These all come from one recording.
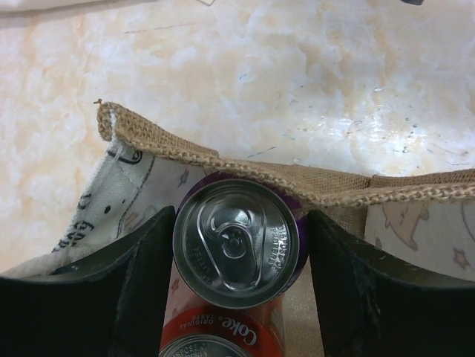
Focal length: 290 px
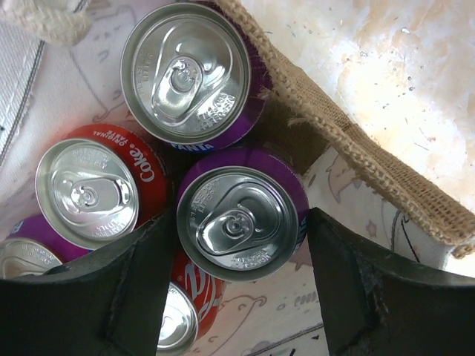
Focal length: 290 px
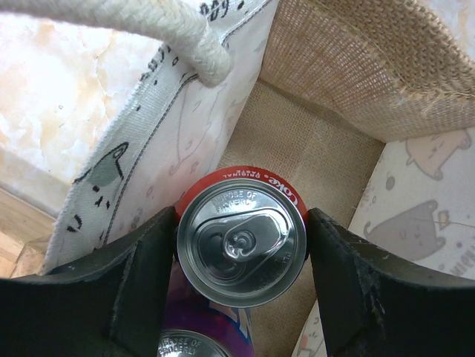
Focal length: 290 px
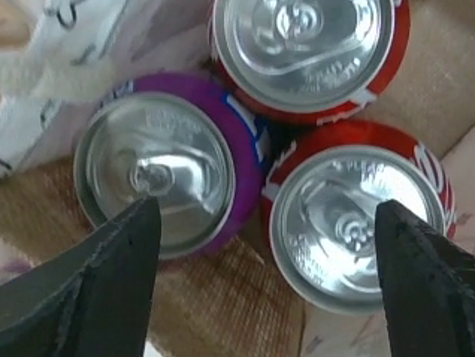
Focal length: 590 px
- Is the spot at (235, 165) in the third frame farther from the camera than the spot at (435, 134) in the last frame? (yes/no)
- No.
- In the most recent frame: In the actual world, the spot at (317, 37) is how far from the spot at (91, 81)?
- Roughly 6.6 cm.
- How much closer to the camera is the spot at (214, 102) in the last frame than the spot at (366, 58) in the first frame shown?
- 4.2 cm.
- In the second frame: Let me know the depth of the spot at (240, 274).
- Roughly 13.0 cm.
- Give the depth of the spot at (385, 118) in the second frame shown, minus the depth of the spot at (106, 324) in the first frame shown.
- 14.3 cm.
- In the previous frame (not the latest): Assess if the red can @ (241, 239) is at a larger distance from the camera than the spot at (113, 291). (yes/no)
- Yes.
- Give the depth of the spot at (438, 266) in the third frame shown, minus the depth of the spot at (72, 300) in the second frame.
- 8.0 cm.
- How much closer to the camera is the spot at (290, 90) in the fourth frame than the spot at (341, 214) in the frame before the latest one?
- 5.9 cm.
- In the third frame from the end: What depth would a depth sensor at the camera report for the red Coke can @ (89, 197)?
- Roughly 13.2 cm.
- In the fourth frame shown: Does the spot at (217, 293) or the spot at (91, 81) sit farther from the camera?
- The spot at (217, 293).
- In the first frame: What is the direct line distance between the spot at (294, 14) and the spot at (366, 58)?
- Roughly 7.0 cm.
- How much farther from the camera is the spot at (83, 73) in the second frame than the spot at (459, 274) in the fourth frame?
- 2.9 cm.
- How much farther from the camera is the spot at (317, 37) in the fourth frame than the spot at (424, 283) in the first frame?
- 10.8 cm.
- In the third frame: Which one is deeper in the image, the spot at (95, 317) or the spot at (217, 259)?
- The spot at (217, 259).
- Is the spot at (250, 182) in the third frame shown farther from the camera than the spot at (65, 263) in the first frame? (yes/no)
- Yes.
